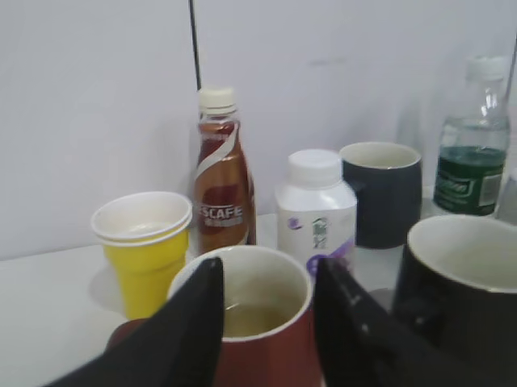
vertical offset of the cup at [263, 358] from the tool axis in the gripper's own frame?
Down by 6.6 cm.

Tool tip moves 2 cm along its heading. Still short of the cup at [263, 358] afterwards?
Yes.

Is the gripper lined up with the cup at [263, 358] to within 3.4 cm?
No.

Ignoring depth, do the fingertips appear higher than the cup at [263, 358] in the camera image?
Yes.

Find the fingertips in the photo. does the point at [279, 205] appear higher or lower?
Higher.

